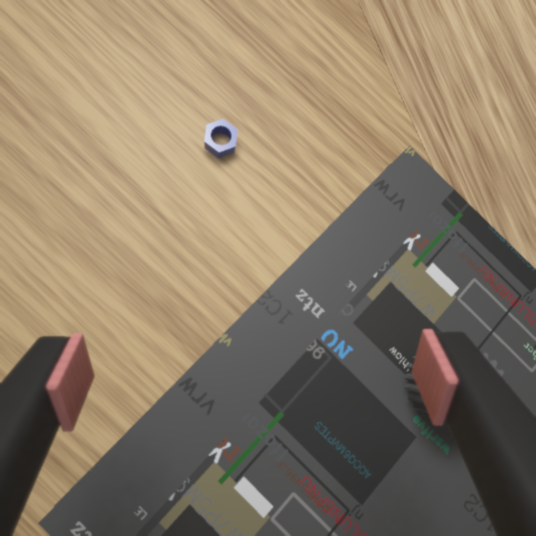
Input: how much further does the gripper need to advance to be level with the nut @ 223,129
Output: 12 cm
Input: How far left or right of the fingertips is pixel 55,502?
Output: Left: 7 cm
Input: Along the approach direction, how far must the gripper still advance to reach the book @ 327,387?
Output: 4 cm
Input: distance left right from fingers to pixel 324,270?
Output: Right: 3 cm
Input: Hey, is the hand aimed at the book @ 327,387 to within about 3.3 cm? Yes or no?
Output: No
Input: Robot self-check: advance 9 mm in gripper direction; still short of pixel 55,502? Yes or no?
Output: Yes
